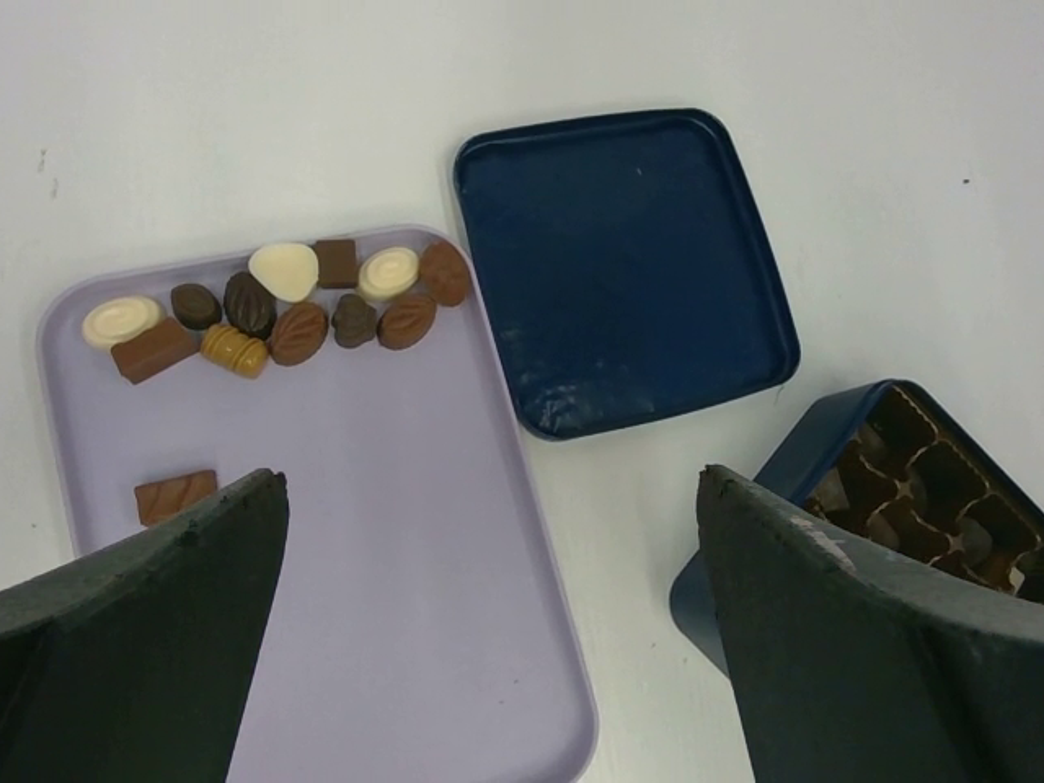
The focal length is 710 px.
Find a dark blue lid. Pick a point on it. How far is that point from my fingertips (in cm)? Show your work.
Where the fingertips would meet: at (489, 481), depth ~ 14.9 cm
Dark blue lid: at (623, 261), depth ~ 42.7 cm
Forward = object depth - fingertip depth = 42.7 - 14.9 = 27.8 cm
Right of the fingertips ~ 7.7 cm
Down from the fingertips ~ -9.8 cm
Distance = sqrt(forward**2 + right**2 + down**2) = sqrt(27.8**2 + 7.7**2 + (-9.8)**2) = 30.5 cm
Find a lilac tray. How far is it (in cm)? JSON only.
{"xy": [423, 684], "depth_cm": 35.4}
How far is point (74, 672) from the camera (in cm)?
7.4
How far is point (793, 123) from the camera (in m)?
0.478
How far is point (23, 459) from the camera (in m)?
0.333
